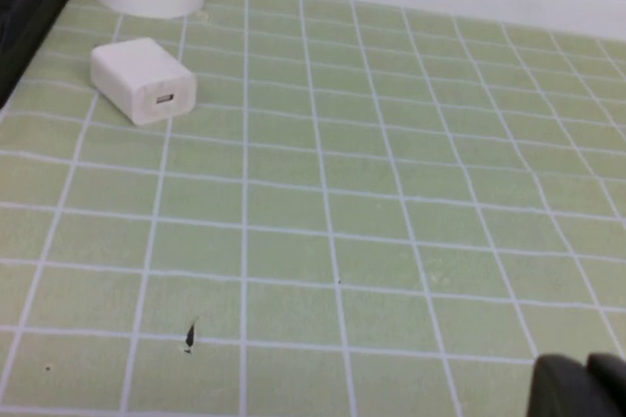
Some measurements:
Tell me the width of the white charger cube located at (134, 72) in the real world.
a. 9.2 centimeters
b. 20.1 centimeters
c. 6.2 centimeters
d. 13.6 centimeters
c. 6.2 centimeters
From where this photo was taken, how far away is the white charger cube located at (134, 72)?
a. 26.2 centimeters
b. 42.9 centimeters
b. 42.9 centimeters
